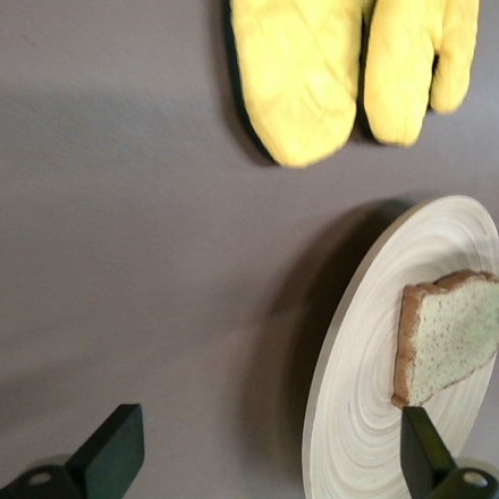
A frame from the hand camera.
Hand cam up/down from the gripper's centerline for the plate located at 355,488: down
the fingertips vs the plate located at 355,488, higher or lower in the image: higher
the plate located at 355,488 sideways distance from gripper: right: 54mm
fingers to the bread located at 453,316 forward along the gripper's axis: 232mm
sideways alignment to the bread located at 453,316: right: 148mm
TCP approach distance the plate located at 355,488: 172mm
